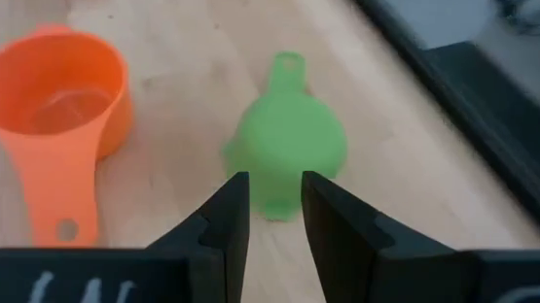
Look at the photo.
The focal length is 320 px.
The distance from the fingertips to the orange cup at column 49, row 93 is 19.0 centimetres.
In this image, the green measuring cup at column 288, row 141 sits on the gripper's right.
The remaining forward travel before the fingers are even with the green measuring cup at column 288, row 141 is 7.4 centimetres.
